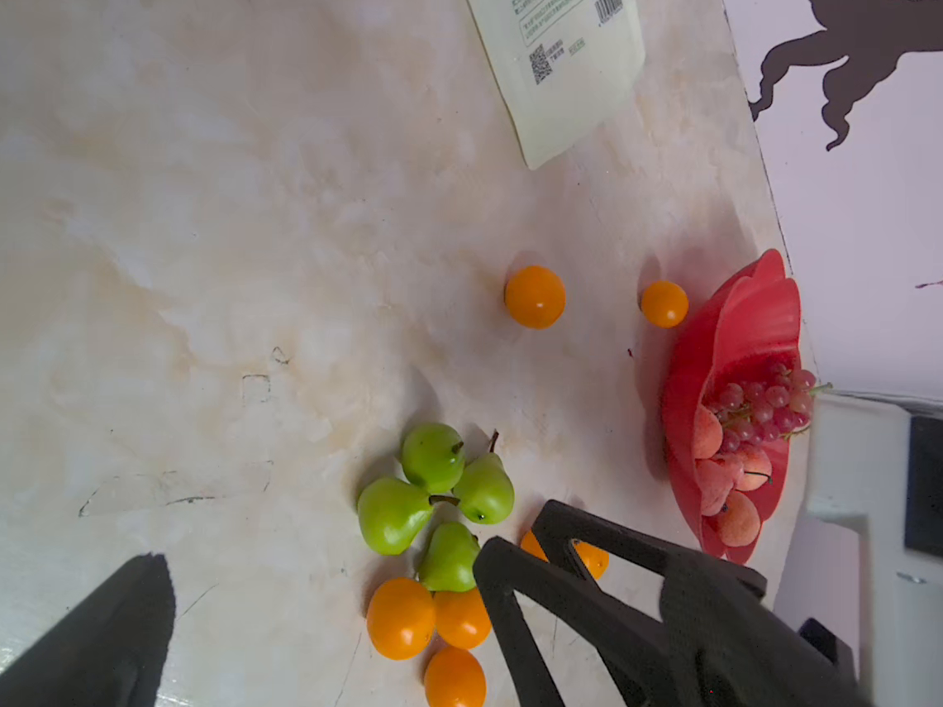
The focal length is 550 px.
The green pear located at (450, 552) within 0.1 m of the fingers' ends? (yes/no)
No

